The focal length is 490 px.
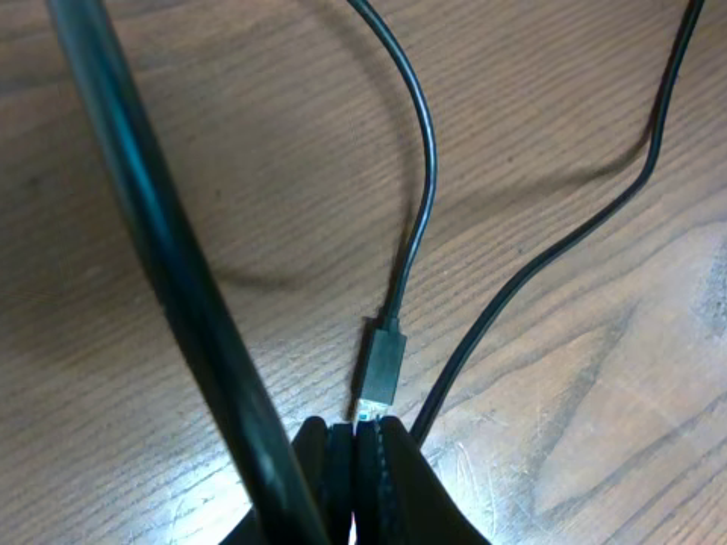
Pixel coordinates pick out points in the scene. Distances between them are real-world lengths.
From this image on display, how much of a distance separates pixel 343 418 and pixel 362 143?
108 millimetres

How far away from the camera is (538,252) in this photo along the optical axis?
217 millimetres

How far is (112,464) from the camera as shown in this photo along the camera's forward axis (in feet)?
0.536

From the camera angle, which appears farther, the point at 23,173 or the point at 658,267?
the point at 658,267

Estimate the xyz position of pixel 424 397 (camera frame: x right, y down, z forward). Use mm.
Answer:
(24, 50, 197)

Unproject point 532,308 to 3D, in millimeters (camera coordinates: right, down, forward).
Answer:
(73, 15, 214)

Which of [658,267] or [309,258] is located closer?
[309,258]

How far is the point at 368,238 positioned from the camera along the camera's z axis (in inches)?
7.69

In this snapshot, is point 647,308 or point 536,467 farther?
point 647,308

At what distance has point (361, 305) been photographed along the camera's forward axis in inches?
7.58

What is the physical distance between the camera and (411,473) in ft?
0.225

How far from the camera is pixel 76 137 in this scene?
16.8cm

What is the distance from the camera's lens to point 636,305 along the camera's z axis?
0.756ft

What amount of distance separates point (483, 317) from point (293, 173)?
98 mm

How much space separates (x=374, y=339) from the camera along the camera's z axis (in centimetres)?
18.9

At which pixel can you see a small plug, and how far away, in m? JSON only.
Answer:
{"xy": [380, 371], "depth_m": 0.188}

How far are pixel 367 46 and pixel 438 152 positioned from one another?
0.171 ft

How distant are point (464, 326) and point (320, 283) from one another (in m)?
0.063
